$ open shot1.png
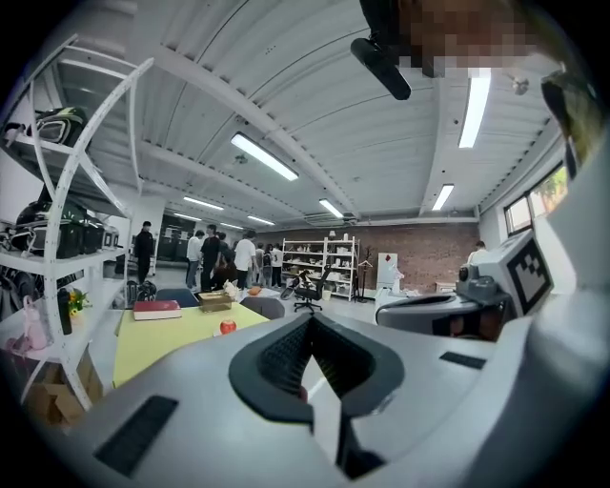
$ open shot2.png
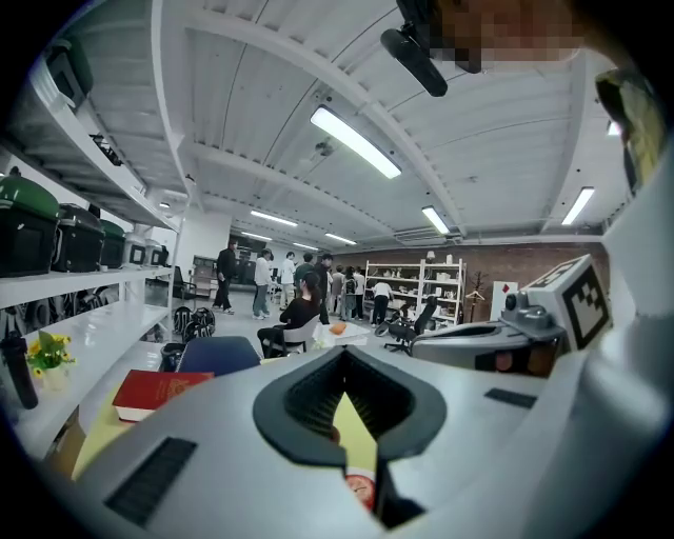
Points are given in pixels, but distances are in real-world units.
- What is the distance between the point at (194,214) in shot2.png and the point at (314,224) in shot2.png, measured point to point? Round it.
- Approximately 3.9 metres.
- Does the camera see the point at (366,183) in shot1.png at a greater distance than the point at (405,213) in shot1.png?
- Nope.
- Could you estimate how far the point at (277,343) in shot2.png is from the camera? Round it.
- 1.4 metres or so.
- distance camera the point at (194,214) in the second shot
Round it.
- 3.8 metres, roughly.
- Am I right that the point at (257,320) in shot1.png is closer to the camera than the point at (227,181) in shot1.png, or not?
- Yep.
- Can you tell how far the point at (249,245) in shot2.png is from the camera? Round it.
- It's about 5.1 metres away.
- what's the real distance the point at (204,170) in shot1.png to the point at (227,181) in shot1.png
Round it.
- Roughly 0.6 metres.
